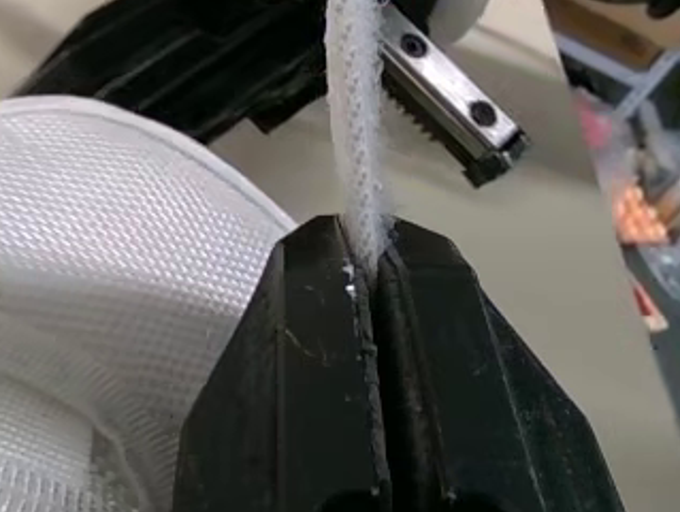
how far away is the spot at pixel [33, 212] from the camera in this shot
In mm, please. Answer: 100 millimetres.
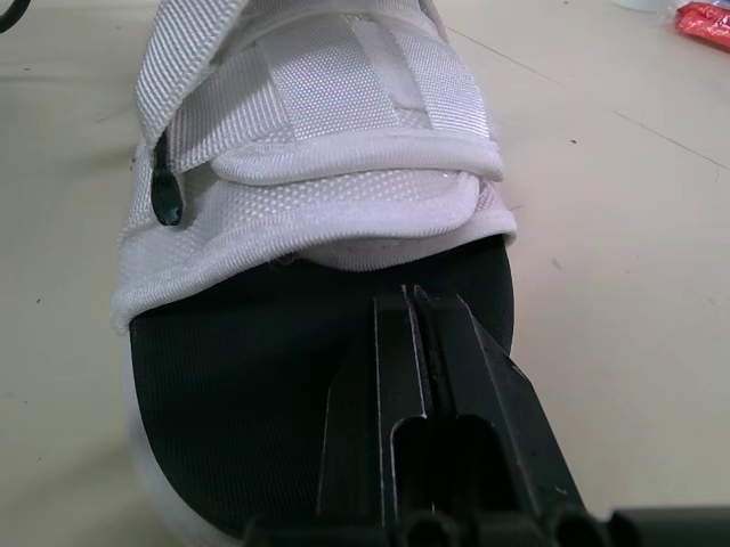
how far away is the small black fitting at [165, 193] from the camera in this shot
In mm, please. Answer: 102 millimetres.
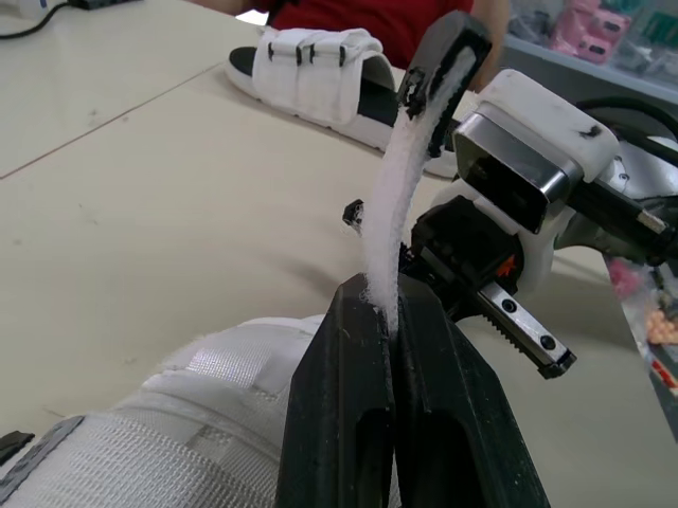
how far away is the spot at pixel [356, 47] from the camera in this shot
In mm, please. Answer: 344 millimetres.
